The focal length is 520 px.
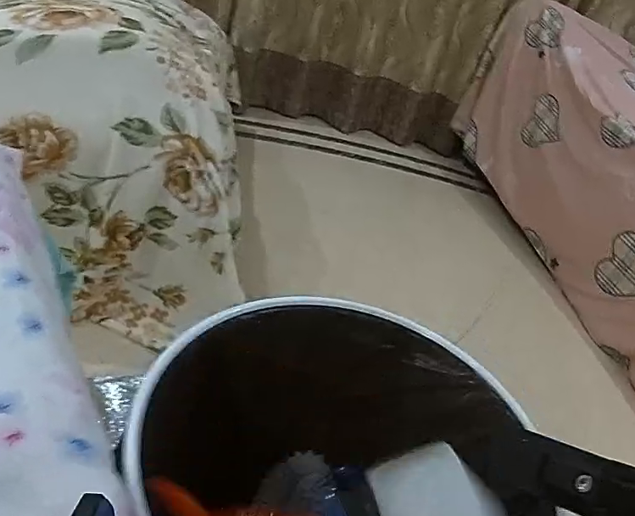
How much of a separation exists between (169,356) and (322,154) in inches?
63.23

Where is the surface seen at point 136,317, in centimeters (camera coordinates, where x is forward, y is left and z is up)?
(85.1, 30.7, -9.7)

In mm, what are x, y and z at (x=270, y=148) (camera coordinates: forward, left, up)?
(1692, 142, 362)

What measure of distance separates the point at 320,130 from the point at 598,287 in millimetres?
1133

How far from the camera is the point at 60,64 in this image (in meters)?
0.691

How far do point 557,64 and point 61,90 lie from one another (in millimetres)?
1536

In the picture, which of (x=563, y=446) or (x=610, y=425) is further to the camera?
(x=610, y=425)

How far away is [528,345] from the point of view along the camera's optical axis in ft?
4.044

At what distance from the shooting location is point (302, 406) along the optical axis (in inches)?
11.64

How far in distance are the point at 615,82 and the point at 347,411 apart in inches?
64.33

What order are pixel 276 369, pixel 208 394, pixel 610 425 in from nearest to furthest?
pixel 208 394 → pixel 276 369 → pixel 610 425

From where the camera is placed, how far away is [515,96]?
1740 mm

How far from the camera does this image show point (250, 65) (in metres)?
1.860

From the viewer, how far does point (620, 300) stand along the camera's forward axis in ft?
4.227

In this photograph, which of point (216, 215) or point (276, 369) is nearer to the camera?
point (276, 369)

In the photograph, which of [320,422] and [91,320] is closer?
[320,422]

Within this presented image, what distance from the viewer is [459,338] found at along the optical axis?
1.154 m

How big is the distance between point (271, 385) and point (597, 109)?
1527mm

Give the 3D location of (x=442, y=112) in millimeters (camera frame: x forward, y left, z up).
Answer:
(2075, -524, 610)

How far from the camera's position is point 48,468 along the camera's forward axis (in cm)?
13.4

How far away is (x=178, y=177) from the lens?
0.766 meters

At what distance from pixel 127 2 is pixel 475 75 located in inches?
59.40

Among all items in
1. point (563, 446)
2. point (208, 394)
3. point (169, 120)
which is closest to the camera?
point (563, 446)
